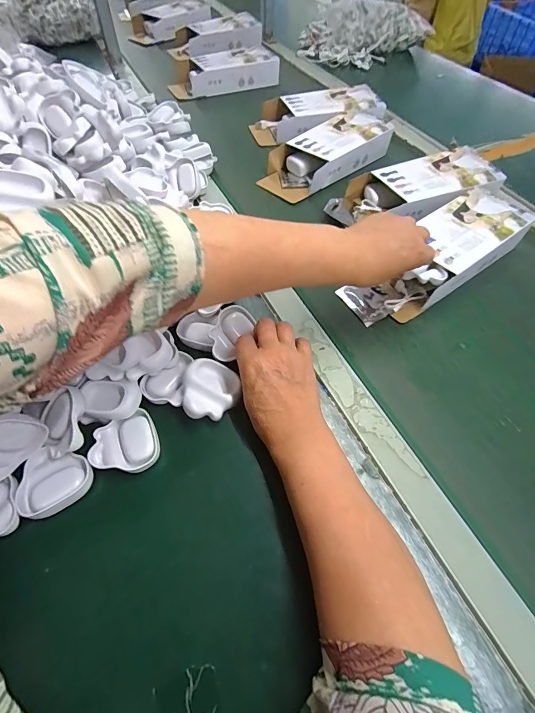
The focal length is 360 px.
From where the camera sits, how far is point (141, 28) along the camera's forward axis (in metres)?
1.04

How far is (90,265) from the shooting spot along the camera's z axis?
0.741ft

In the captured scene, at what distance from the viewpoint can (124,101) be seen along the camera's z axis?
2.181 feet

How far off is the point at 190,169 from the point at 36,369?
45.1 centimetres

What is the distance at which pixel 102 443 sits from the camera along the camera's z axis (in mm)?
354

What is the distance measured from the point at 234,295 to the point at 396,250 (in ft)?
0.55

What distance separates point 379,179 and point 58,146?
1.485ft

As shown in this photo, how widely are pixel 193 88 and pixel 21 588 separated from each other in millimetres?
929

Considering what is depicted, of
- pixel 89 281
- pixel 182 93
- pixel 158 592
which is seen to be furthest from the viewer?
pixel 182 93

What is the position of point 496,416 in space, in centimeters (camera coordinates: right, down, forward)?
(24.1, 6.3, 38.3)

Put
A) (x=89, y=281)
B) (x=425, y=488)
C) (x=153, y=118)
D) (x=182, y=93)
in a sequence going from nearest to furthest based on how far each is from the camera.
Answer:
(x=89, y=281), (x=425, y=488), (x=153, y=118), (x=182, y=93)

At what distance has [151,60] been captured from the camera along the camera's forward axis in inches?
40.29

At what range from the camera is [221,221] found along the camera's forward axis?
29.1 centimetres

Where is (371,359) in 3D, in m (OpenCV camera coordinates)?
(0.122, 0.004, 0.427)

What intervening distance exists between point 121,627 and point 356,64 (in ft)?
3.86

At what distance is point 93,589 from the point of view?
0.30 m

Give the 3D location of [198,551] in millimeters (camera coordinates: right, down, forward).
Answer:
(-60, 170, 315)

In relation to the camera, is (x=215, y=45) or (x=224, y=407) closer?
(x=224, y=407)

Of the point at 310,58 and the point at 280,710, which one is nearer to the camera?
the point at 280,710

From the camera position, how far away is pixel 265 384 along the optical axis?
1.105ft

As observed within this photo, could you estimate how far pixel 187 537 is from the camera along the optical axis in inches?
12.71

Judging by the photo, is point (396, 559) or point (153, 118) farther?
point (153, 118)

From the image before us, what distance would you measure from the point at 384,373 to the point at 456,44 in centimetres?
252.4
